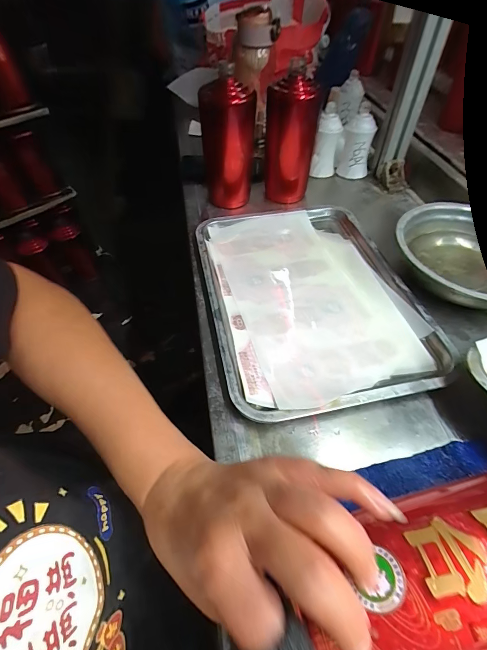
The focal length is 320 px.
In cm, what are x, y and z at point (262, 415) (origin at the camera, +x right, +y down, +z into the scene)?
(1.8, 8.7, 30.8)

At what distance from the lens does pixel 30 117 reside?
0.862 m

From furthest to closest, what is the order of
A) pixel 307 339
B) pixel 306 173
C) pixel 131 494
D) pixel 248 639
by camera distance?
pixel 306 173 → pixel 307 339 → pixel 131 494 → pixel 248 639

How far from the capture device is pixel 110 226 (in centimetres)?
109.7

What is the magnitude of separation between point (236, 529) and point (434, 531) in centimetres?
10.4

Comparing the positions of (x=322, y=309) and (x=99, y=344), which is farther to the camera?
(x=322, y=309)

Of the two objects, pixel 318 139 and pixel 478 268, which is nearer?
pixel 478 268

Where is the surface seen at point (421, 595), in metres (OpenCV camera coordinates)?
(0.084, 0.128, 0.152)

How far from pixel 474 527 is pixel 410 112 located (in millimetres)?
641

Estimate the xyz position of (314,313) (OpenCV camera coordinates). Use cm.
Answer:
(9.1, -1.4, 41.6)

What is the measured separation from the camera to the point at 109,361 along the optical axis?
10.16 inches

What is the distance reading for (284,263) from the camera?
1.563 ft

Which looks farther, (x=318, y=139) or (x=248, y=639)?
(x=318, y=139)

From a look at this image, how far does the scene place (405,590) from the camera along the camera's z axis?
0.155 m

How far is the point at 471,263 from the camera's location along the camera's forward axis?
0.484 metres

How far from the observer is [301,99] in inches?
19.06

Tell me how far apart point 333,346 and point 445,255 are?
266 mm

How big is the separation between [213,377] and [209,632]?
221 millimetres

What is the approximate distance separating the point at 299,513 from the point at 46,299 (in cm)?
26.2

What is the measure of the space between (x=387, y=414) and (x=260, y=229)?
0.331m

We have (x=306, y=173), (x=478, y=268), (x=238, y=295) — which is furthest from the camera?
(x=306, y=173)

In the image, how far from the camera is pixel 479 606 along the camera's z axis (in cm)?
14.6

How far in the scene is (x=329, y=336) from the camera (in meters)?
0.387
